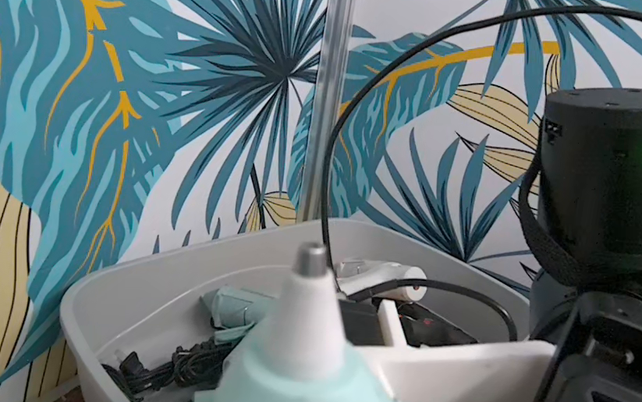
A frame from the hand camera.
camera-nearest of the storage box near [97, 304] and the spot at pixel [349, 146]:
The storage box near [97, 304]
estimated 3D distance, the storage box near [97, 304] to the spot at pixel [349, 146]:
49.0 cm
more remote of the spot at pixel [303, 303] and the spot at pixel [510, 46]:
The spot at pixel [510, 46]
